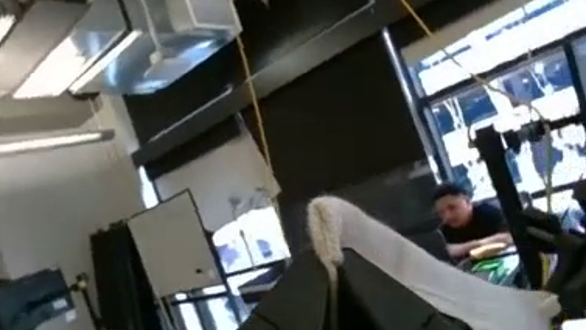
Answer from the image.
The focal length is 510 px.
* **the point at 389,189 z distance from camera:** 3.10 metres
* **depth gap the point at 252,151 vs the point at 373,78:** 0.65 metres
* **the point at 408,59 camera depth:** 2.96 metres
* **the point at 261,201 observed depth:** 3.74 metres
* **point-to-point distance the point at 268,49–the point at 252,151:** 0.82 metres
* **line length the point at 261,201 to the point at 369,172:** 0.94 metres
